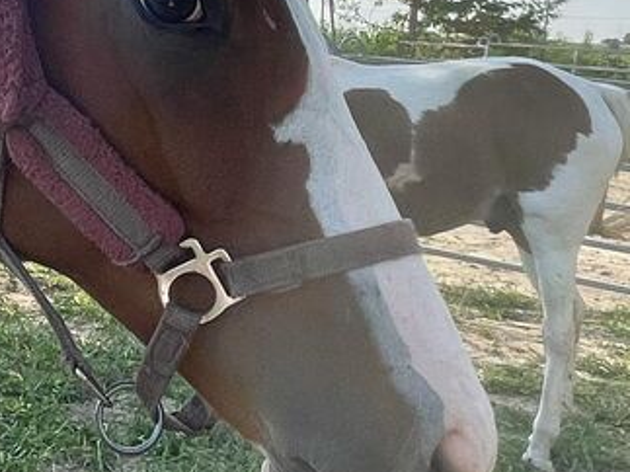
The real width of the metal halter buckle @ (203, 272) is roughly 1.5 in.
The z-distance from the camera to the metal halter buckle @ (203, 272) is 33.7 in.
